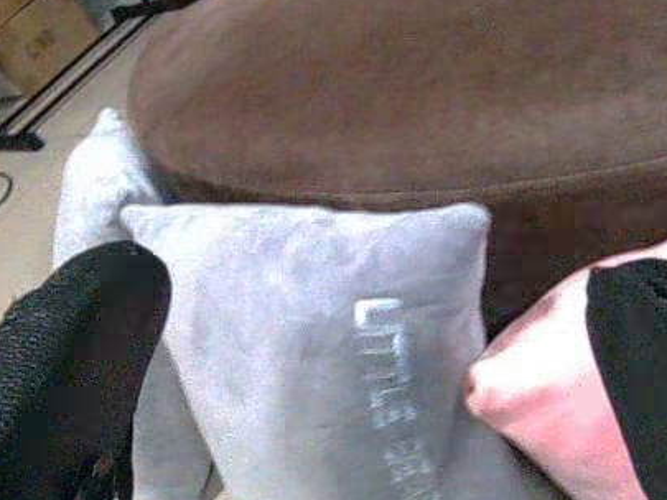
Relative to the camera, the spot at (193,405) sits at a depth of 19 inches.
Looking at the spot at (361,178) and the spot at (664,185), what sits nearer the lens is the spot at (664,185).
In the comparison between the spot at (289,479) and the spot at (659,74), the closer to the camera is the spot at (659,74).
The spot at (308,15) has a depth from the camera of 20 inches.
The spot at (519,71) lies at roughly 16 inches from the camera.
